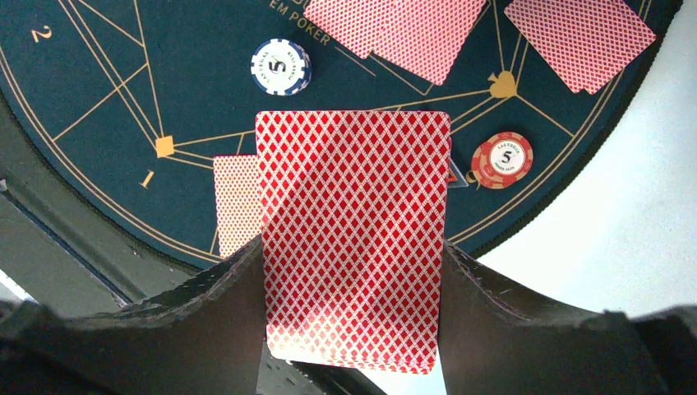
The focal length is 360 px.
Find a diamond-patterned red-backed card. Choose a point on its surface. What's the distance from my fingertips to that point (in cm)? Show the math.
Where the fingertips would meet: pixel (349, 240), depth: about 14.9 cm
Diamond-patterned red-backed card: pixel (354, 164), depth: about 11.4 cm
Forward = object depth - fingertip depth = 11.4 - 14.9 = -3.5 cm
Right of the fingertips: about 0.2 cm
Down from the fingertips: about -2.9 cm
Total distance = sqrt(forward^2 + right^2 + down^2) = sqrt((-3.5)^2 + 0.2^2 + (-2.9)^2) = 4.5 cm
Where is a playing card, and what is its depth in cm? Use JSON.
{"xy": [236, 169], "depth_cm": 30.2}
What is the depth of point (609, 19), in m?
0.27
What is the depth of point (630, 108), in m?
0.28
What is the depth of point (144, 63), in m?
0.30
